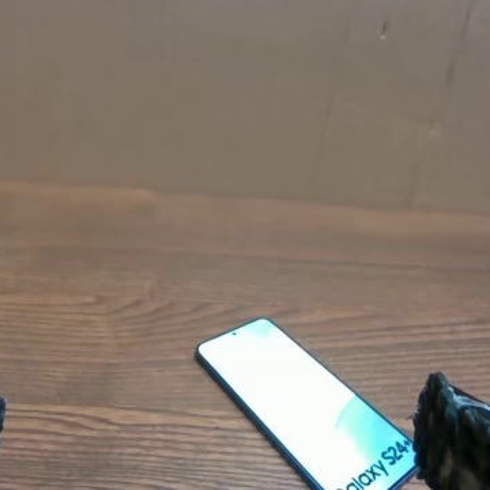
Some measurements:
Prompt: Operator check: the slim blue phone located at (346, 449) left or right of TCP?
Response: Right.

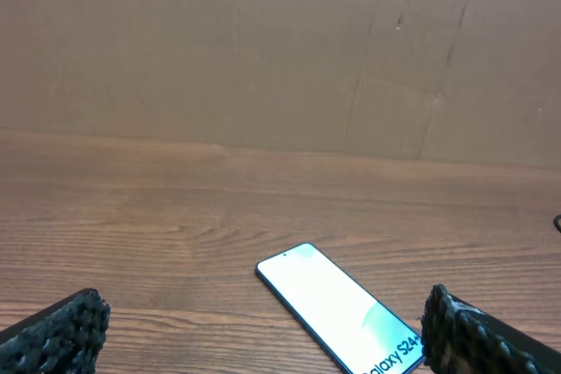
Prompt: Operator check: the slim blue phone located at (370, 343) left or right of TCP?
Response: Right.

